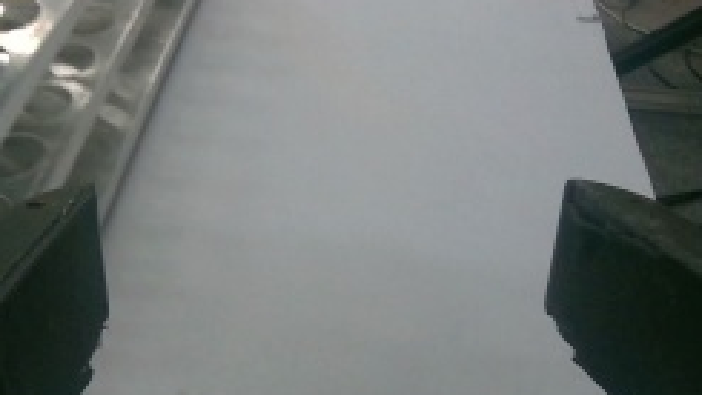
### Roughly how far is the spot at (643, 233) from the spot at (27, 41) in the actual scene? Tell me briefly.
Around 0.144 meters, point to point.

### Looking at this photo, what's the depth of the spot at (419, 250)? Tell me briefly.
Looks like 0.209 meters.

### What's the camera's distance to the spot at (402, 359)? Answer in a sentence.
I'd estimate 0.180 meters.

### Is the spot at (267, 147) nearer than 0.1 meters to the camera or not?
no

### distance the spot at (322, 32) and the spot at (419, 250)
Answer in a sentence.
They're about 0.133 meters apart.

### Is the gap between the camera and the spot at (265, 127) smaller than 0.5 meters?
yes

